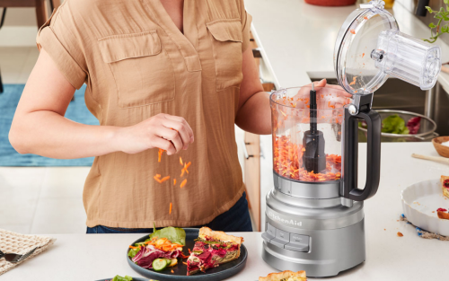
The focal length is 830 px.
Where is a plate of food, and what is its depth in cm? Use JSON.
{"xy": [187, 254], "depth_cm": 166.5}
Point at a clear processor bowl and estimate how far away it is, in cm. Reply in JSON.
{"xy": [301, 123], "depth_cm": 160.4}
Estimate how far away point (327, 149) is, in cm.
160.0
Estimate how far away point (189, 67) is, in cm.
182.4
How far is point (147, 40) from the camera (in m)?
1.785
